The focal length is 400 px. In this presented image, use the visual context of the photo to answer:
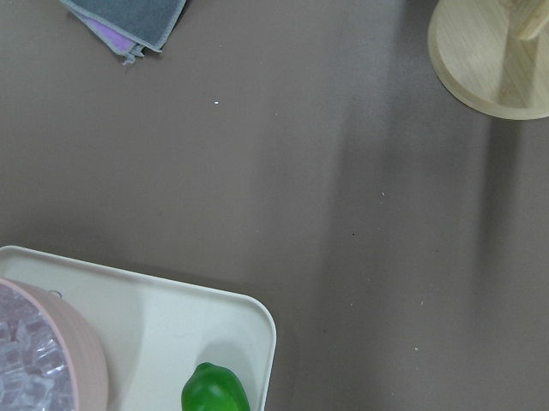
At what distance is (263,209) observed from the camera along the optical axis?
0.365 m

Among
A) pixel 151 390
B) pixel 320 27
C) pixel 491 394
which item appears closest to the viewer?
pixel 491 394

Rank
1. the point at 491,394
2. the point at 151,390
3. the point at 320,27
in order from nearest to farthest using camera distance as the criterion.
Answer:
the point at 491,394 < the point at 151,390 < the point at 320,27

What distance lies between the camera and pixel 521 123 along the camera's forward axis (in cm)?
33.4

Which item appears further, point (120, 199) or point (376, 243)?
point (120, 199)

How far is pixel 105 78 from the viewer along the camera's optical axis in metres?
0.418

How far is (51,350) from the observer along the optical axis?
0.318 meters

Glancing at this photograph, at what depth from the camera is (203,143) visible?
38.6 cm

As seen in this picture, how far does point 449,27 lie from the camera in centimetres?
34.5

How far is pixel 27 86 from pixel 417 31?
0.411m

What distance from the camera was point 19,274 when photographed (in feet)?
1.308

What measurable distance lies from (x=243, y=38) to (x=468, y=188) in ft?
0.835

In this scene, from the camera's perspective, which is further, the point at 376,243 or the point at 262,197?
the point at 262,197

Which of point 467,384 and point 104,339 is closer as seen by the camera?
point 467,384

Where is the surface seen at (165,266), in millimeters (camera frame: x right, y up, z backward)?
(-104, -59, -374)

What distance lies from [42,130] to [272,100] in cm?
25.1

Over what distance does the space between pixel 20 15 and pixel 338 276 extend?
0.459m

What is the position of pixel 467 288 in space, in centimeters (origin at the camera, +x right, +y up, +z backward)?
(15.6, -6.9, -32.2)

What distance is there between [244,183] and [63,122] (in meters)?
0.211

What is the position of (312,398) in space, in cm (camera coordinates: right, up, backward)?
(3.1, -16.3, -33.2)

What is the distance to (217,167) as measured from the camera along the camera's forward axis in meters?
0.379

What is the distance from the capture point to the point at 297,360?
1.111ft

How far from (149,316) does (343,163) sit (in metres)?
0.227
